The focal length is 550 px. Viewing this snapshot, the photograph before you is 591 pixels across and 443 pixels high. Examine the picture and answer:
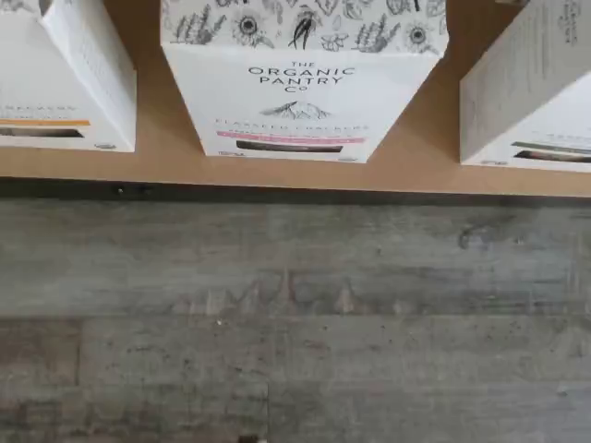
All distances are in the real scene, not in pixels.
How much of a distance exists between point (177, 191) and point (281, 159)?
0.291 ft

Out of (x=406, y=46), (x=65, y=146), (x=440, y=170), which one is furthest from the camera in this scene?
(x=440, y=170)

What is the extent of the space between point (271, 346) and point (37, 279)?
0.647ft

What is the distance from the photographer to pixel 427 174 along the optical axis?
41.9cm

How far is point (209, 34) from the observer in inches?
9.11

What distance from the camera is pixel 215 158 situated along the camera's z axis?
408 mm

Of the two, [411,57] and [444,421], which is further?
[444,421]

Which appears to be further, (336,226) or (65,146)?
(336,226)

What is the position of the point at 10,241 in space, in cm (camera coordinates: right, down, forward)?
(-23.8, 0.8, 45.6)

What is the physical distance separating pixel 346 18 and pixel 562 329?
1.187 ft

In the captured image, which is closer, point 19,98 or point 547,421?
point 19,98

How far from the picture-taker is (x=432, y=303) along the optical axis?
474 millimetres

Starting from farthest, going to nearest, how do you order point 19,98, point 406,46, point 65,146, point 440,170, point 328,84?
point 440,170, point 65,146, point 19,98, point 328,84, point 406,46

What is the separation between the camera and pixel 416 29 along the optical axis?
236 millimetres

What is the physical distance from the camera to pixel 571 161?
1.290 ft

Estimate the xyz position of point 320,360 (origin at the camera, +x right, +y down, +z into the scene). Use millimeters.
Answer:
(15, 106, 459)

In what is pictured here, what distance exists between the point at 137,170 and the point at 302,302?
0.17 meters

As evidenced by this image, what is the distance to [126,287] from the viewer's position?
0.46 metres

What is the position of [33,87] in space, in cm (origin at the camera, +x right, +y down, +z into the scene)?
(-13.9, -7.4, 29.0)

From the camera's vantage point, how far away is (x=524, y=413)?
46.5 cm

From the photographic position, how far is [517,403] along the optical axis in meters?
0.47

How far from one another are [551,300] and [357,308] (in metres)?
0.17

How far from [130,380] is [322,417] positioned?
157mm
